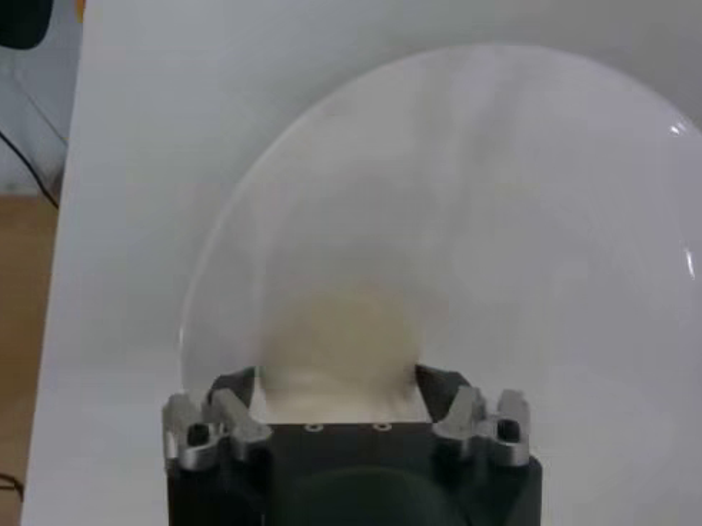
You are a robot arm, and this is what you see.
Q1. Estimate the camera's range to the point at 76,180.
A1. 22.3 cm

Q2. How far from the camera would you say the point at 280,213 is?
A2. 22.6 cm

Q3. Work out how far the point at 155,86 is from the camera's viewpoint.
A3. 22.7 cm

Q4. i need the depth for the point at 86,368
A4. 22.8 cm

